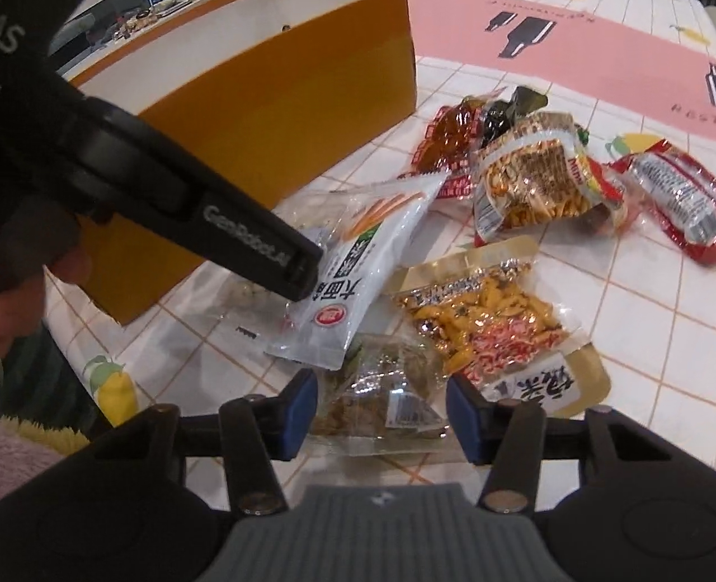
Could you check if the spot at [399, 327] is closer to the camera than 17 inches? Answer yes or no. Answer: yes
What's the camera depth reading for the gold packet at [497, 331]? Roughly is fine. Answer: Approximately 8 inches.
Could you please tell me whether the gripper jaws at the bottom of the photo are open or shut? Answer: They are open.
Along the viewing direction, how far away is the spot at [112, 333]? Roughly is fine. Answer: Depth: 10 inches.
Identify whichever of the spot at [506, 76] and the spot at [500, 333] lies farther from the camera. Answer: It would be the spot at [506, 76].
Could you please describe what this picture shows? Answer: Two black grippers are seen over a table with a white checked covering, where several packaged snacks lie near an orange-brown box.
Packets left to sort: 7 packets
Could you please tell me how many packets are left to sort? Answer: 7 packets
